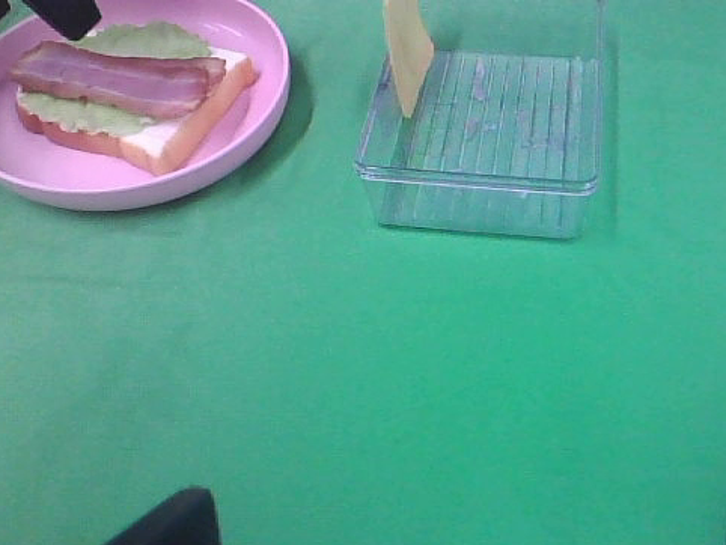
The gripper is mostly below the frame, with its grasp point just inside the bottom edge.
**what's the in-plane offset to the bacon from the tool tip's line
In cm, please. Return JSON. Count right and up as positive.**
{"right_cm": -18.1, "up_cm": 4.6}

**If we only count the gripper's forward direction, how far is the bacon from the fingertips? In cm, please. Return JSON.**
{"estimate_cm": 40.0}

